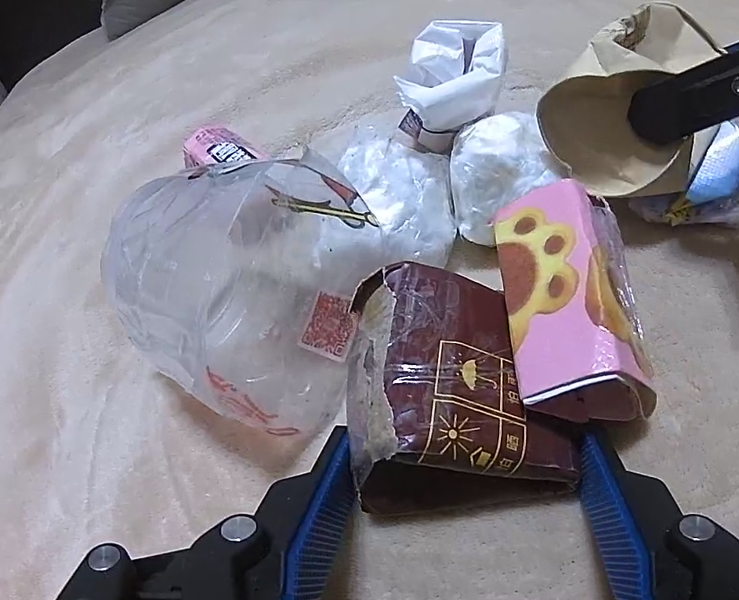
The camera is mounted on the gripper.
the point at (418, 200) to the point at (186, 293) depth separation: 5 cm
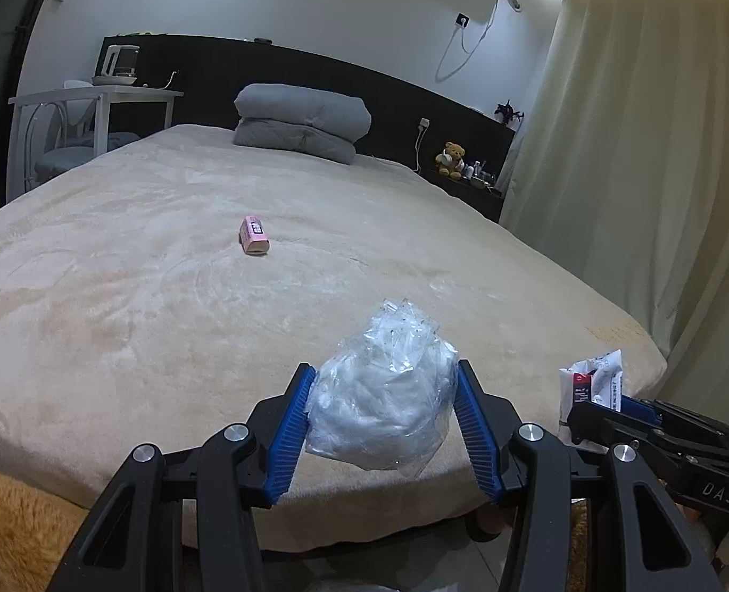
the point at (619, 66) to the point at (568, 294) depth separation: 38 cm
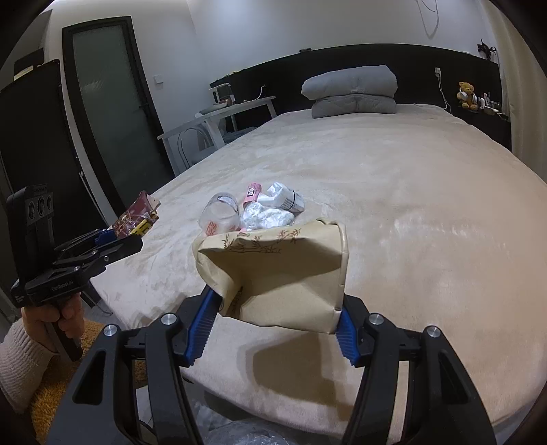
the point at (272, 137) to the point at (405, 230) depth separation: 75 cm
